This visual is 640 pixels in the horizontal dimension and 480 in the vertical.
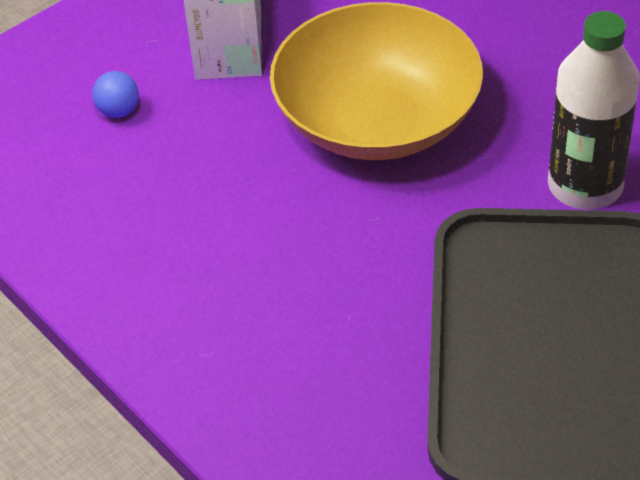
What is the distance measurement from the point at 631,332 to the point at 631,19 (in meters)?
0.359

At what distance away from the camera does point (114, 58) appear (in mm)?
1381

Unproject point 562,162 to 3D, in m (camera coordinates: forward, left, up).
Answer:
(1.212, -0.191, 0.061)

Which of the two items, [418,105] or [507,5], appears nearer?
[418,105]

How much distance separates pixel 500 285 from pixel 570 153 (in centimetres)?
11.7

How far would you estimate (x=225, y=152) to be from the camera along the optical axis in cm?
129.7

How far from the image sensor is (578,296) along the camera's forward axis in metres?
1.174

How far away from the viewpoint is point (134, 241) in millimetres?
1236

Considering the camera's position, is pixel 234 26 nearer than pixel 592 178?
No

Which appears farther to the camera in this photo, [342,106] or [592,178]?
[342,106]

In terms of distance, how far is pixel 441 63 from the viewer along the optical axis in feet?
4.343

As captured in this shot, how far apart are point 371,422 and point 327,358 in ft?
0.218

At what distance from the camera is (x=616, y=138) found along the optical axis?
3.870ft

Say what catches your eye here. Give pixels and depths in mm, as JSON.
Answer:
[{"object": "bottle", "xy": [593, 116], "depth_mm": 1158}, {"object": "bowl", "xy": [376, 79], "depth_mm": 1340}]

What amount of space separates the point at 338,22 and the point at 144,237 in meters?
0.263

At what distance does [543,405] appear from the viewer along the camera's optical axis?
1110mm

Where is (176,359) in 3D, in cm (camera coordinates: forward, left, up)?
(115.6, 10.8, -9.0)

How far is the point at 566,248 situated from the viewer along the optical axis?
3.957 ft
